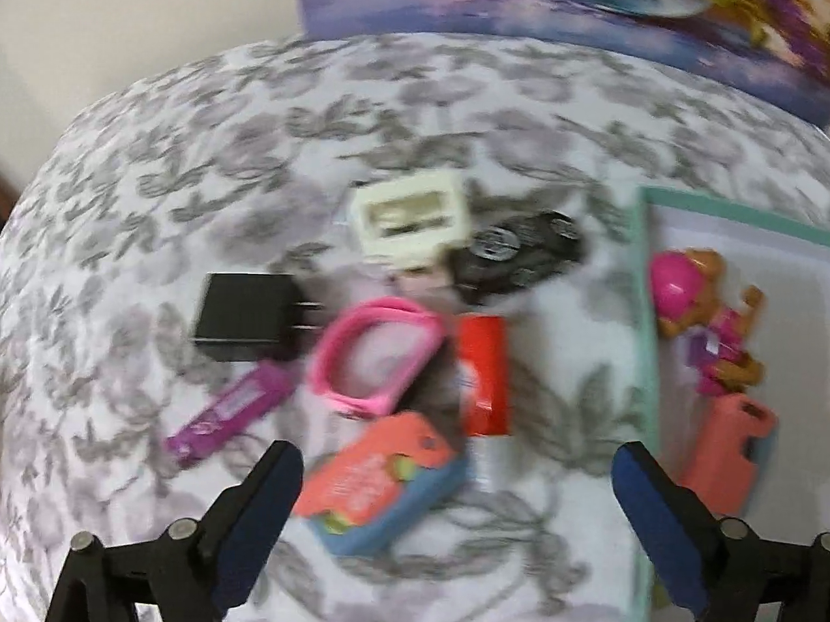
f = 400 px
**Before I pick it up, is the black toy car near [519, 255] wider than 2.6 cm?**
yes

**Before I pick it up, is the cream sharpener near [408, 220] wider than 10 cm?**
no

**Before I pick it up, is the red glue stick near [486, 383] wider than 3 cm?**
no

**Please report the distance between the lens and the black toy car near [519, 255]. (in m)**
approximately 0.182 m

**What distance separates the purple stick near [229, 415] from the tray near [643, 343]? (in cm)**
approximately 20.3 cm

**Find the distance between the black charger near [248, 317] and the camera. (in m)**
approximately 0.175 m

